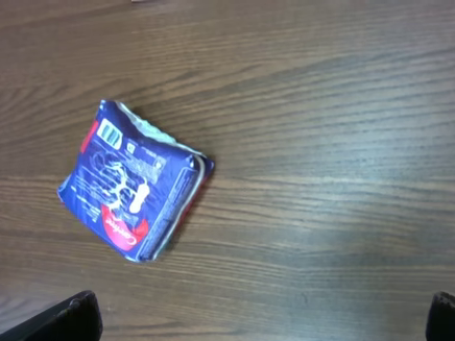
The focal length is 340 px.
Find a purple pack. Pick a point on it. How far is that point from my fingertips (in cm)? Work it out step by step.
Where the fingertips would meet: at (261, 310), depth ≈ 9.5 cm
Purple pack: at (129, 188), depth ≈ 33.5 cm
Ahead = object depth - fingertip depth = 33.5 - 9.5 = 24.0 cm
Right of the fingertips ≈ -13.1 cm
Down from the fingertips ≈ -3.3 cm
Total distance = sqrt(ahead^2 + right^2 + down^2) = sqrt(24.0^2 + (-13.1)^2 + (-3.3)^2) = 27.5 cm
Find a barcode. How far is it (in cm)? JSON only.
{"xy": [109, 131], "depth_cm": 34.1}
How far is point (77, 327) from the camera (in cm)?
8.4
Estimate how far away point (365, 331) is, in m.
0.32
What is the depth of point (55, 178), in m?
0.44
